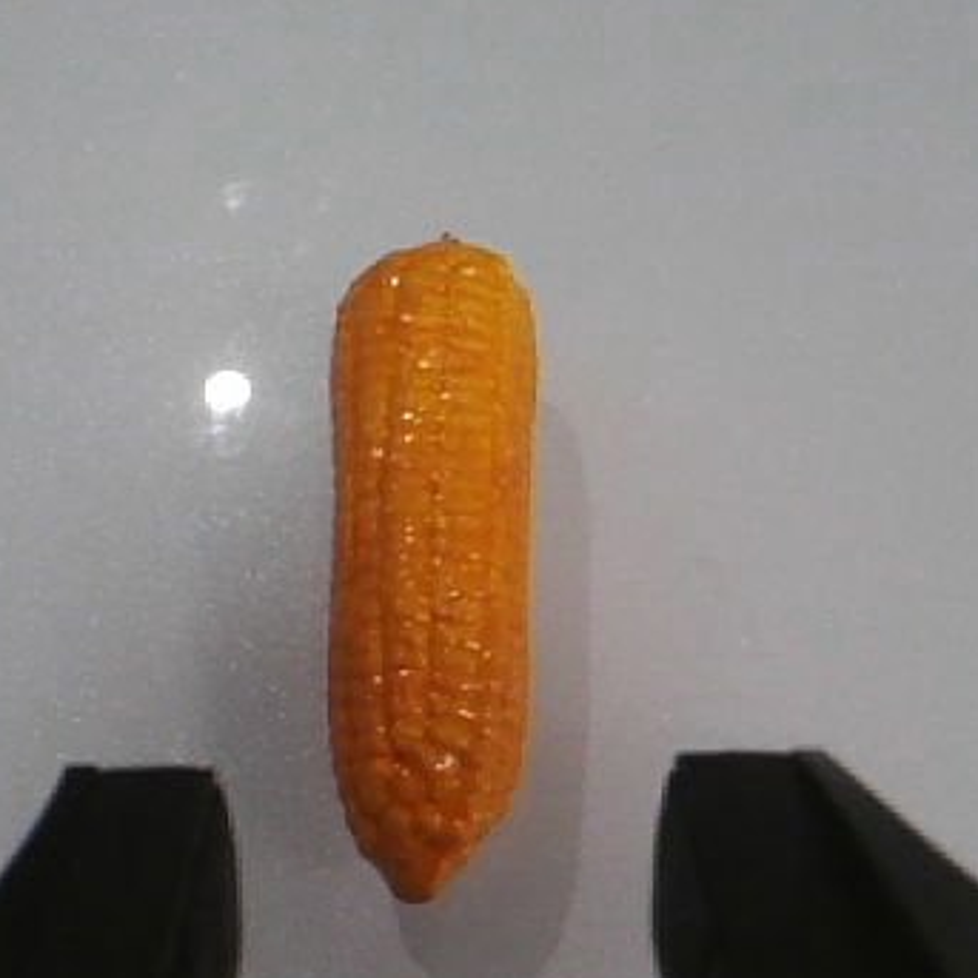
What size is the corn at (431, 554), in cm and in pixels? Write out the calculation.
True size ≈ 13.2 cm
Edge pixels: (428, 896), (434, 244)
Size in the image = √((434 - 428)² + (896 - 244)²) = 652 px
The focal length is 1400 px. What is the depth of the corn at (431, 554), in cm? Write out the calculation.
Depth = focal length · true size / size in the image = 1400 · 13.2 / 652 = 28.3 cm
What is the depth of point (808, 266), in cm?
33.8
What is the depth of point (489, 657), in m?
0.263
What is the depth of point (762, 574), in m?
0.305
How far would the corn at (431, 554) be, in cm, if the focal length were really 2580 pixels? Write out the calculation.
Depth = focal length · true size / size in the image = 2580 · 13.2 / 652 = 52.2 cm
